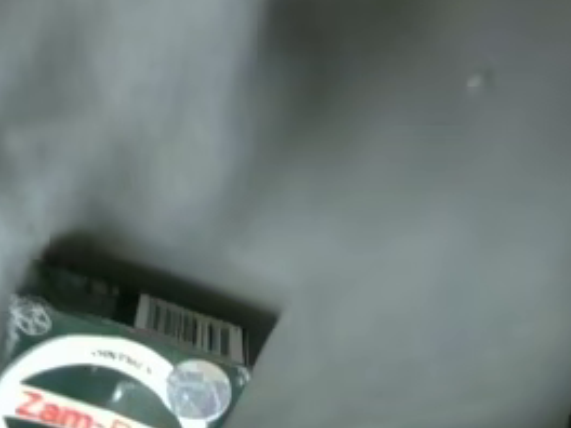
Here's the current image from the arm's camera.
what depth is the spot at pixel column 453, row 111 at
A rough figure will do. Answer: 18 centimeters
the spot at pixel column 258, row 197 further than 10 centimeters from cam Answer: yes
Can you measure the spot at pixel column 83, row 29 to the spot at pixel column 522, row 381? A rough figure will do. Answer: 16 centimeters
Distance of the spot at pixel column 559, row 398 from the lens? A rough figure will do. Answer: 21 centimeters
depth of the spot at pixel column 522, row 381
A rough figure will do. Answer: 21 centimeters
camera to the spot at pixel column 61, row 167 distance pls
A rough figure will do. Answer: 18 centimeters
